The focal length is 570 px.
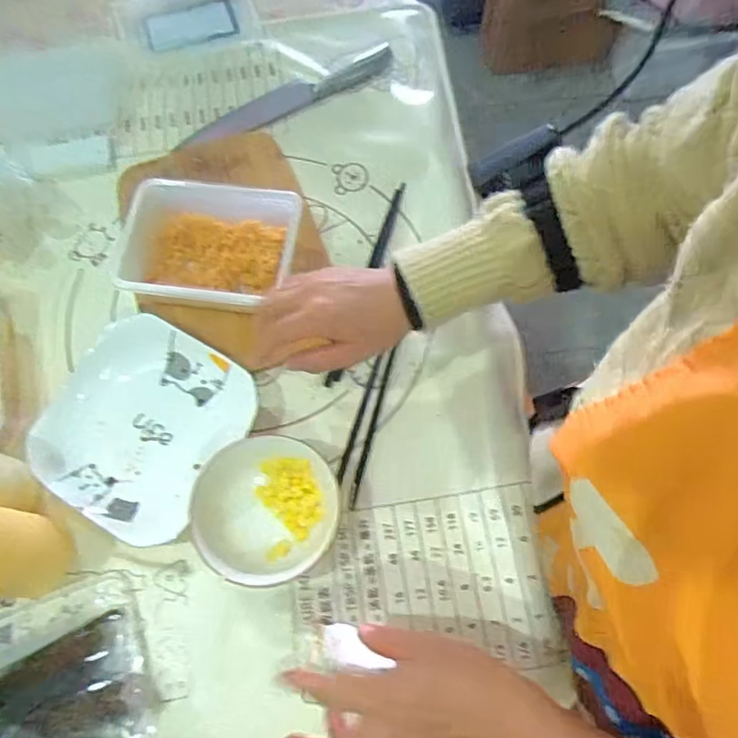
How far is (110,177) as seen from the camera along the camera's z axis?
63.8 centimetres

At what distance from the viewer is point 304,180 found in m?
0.634

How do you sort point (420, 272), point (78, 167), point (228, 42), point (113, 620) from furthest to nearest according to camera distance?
1. point (228, 42)
2. point (78, 167)
3. point (113, 620)
4. point (420, 272)

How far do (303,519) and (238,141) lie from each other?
16.80 inches

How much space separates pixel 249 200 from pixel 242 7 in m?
0.349

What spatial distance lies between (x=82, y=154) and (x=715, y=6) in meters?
1.582

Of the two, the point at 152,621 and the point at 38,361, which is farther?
the point at 38,361

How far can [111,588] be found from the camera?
1.597 feet

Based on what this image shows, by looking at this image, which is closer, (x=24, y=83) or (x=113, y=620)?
(x=113, y=620)

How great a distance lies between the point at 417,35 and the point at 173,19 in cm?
31.0

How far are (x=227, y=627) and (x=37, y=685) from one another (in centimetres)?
14.3

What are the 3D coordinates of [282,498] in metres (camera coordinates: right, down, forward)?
(-0.074, 0.112, 0.489)

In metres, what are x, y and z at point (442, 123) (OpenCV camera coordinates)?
(0.083, -0.278, 0.641)

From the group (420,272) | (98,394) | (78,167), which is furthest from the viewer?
(78,167)

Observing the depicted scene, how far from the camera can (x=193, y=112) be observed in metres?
0.679

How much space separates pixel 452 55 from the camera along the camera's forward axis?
1.726m

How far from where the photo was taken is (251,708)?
0.458m

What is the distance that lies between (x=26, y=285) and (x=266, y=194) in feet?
0.915

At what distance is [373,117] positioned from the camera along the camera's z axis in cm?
66.4

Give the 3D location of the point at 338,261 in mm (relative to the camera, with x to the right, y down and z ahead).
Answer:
(-32, -114, 600)

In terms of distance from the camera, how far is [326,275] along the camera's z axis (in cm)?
42.3

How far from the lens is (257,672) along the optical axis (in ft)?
1.536

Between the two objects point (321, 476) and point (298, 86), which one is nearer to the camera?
point (321, 476)
